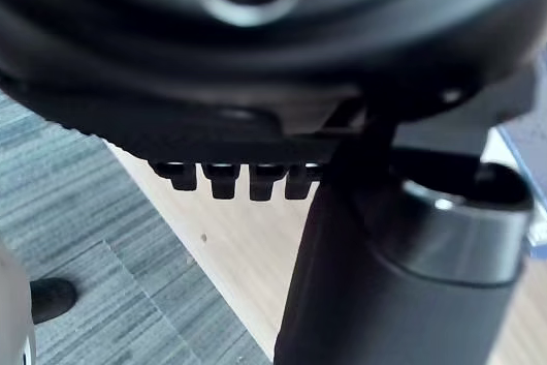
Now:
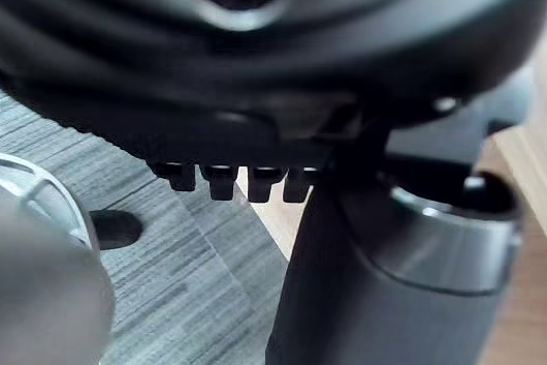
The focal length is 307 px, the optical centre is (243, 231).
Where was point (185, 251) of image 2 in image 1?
[129, 316]
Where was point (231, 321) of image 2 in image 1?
out of view
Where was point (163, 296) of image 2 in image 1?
out of view
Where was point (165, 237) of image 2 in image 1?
[107, 303]
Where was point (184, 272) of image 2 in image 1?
[128, 338]
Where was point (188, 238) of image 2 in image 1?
[132, 302]
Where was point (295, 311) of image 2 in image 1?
on the gripper
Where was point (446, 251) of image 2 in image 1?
moved
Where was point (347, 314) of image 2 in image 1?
on the gripper
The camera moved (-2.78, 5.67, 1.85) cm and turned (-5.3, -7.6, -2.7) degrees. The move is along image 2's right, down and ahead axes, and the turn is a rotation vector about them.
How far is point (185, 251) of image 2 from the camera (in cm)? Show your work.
Match in image 1: (129, 316)
Lens distortion: small
With the camera's turn undone = (129, 316) rotated by (5.3, 7.6, 2.7) degrees = (172, 279)
Disparity in y = 279 - 251 = 28 px
Pixels from centre = 279 - 231 = 48 px
Depth = (focal length * move down - pixels from centre * move ahead) / disparity = (307 * 5.67 - 48 * 1.85) / 28 = (1740.69 - 88.8) / 28 = 1651.89 / 28 = 59.0 cm
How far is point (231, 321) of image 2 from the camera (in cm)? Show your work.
Match in image 1: out of view, so can't triangulate
Estimated depth ~ 60.6 cm
